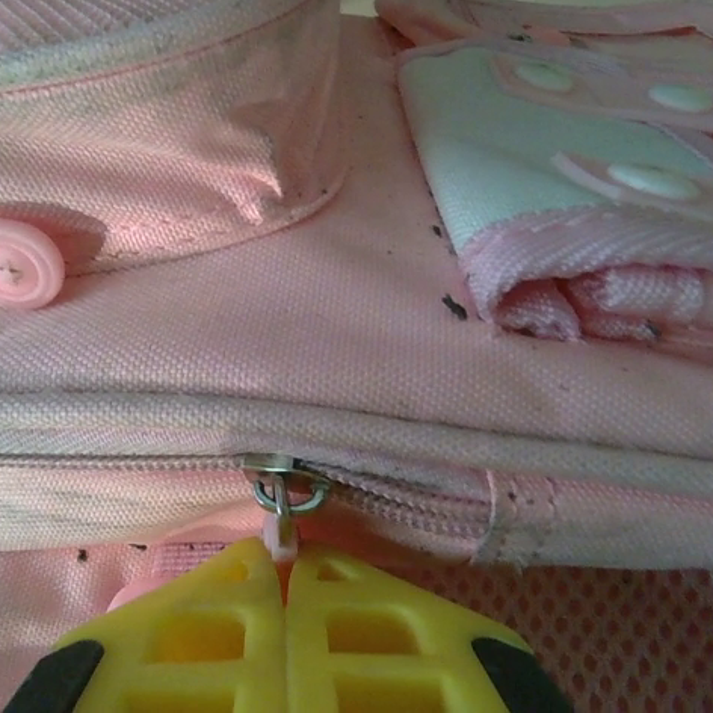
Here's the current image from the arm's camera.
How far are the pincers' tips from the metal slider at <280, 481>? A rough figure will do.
2 centimeters
